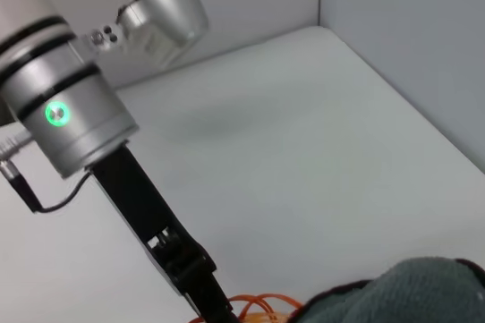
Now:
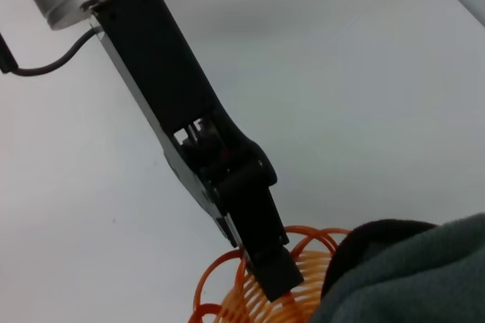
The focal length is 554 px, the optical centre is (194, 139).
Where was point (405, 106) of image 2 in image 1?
[345, 187]
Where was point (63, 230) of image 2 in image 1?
[78, 316]
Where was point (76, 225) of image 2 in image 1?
[88, 312]
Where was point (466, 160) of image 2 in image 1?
[395, 228]
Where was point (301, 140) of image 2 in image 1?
[264, 222]
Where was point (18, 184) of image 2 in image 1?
[39, 282]
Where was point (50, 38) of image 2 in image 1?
hidden
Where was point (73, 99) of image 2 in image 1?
[79, 206]
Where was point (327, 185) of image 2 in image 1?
[287, 259]
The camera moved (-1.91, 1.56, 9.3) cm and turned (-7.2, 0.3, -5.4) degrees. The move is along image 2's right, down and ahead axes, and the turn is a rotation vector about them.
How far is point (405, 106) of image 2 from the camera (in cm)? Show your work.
In image 1: (345, 187)
Lens distortion: small
With the camera's turn undone = (345, 187) rotated by (7.2, -0.3, 5.4) degrees = (339, 131)
Shift in x = 339 - 405 = -66 px
Pixels from centre = 339 - 194 = 145 px
Depth = (focal length × move right - pixels from centre × move ahead) / shift = (554 × (-1.91) - 145 × 9.3) / (-66) = (-1058.14 - 1348.5) / (-66) = -2406.64 / (-66) = 36.5 cm
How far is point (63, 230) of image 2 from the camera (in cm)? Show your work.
In image 1: (78, 316)
Lens distortion: small
With the camera's turn undone = (78, 316) rotated by (7.2, -0.3, 5.4) degrees = (66, 231)
Shift in x = 66 - 63 = 3 px, too small to triangulate
Depth by eye ≈ 33.7 cm
